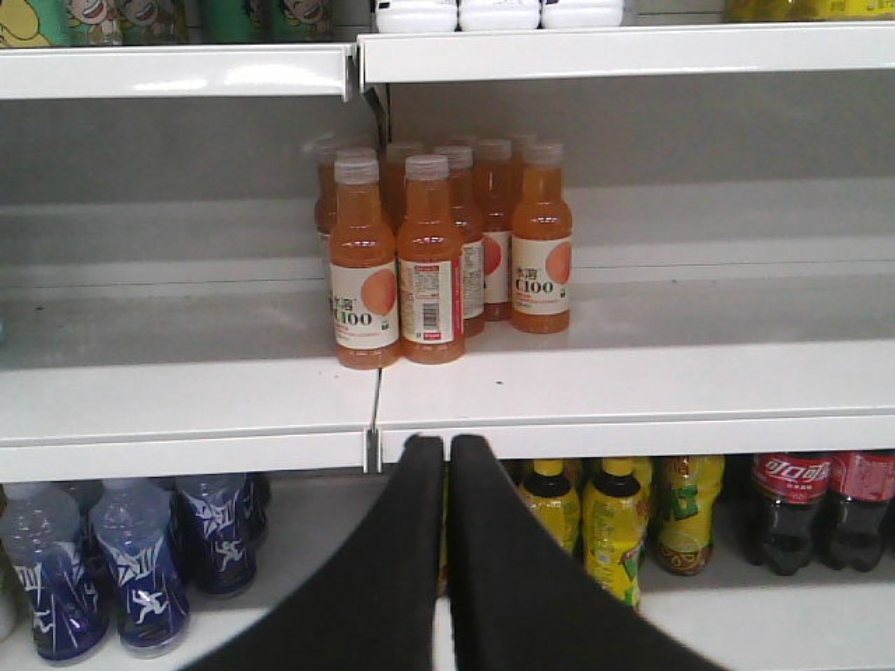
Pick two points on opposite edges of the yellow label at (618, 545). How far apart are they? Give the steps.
True span ≈ 5.5 cm
Opposite edges: (585, 542), (640, 547)
Span in the image = √((640 - 585)² + (547 - 542)²) = 55 px
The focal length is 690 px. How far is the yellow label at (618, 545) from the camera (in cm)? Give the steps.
Distance from the camera = focal length · true span / span in the image = 690 · 5.5 / 55 = 69.0 cm
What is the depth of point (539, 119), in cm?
82.6
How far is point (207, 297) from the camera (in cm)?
86.6
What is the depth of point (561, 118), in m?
0.825
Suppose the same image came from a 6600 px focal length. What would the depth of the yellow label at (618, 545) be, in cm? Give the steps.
Distance from the camera = focal length · true span / span in the image = 6600 · 5.5 / 55 = 660.0 cm
